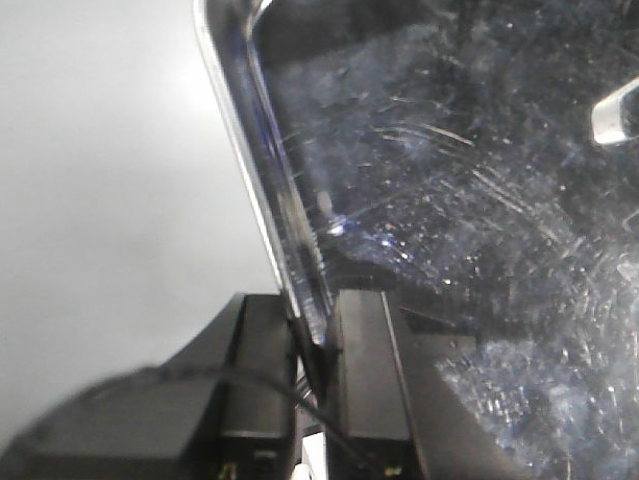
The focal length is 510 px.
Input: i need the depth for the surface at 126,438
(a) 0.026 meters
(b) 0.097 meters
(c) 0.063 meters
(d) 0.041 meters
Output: (c) 0.063 meters
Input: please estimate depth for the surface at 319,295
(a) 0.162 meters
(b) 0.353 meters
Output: (a) 0.162 meters
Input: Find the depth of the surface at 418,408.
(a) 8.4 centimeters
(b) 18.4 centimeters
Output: (a) 8.4 centimeters
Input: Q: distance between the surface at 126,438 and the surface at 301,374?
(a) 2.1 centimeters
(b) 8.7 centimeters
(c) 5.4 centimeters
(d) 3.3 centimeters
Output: (c) 5.4 centimeters
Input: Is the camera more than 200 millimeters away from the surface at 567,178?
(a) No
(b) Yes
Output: (a) No
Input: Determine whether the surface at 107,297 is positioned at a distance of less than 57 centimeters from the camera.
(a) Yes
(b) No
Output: (b) No
